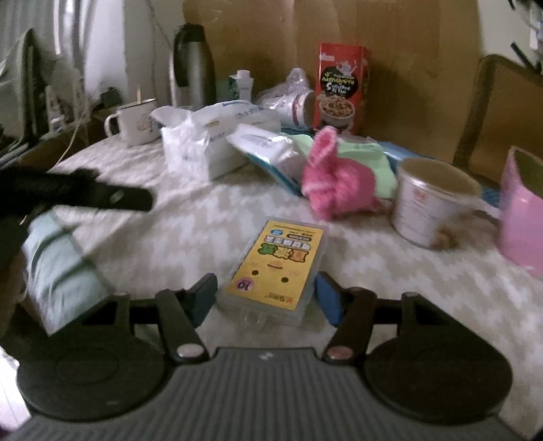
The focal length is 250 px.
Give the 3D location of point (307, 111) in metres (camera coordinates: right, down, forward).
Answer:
(0.081, -0.208, 0.461)

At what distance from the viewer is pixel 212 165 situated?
0.275 meters

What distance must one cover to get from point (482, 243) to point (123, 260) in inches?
12.86

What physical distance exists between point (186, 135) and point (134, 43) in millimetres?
627

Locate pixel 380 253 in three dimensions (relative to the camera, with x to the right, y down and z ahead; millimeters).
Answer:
(88, 28, 181)

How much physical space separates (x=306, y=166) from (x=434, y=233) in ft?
0.416

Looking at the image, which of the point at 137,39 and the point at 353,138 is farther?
the point at 137,39

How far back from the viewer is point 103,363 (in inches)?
1.72

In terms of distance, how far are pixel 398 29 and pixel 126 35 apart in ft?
2.423

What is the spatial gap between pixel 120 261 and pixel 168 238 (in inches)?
1.82

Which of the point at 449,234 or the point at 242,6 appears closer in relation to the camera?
the point at 449,234

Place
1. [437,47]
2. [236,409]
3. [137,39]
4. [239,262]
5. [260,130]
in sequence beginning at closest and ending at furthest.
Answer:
[236,409] → [239,262] → [260,130] → [437,47] → [137,39]

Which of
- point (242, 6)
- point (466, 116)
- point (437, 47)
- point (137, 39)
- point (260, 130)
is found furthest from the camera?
point (137, 39)

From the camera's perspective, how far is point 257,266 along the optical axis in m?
0.161

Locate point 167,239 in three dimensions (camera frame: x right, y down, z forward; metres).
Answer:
(-0.084, 0.019, 0.204)

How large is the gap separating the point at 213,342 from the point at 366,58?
0.472 meters

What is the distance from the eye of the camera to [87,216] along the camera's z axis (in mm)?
235

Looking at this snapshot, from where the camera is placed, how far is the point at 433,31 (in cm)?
30.5

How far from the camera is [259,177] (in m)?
0.294

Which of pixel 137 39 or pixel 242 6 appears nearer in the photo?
pixel 242 6

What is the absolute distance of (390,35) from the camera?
36.1cm

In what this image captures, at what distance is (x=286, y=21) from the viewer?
1.482 feet

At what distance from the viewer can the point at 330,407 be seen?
0.124 feet
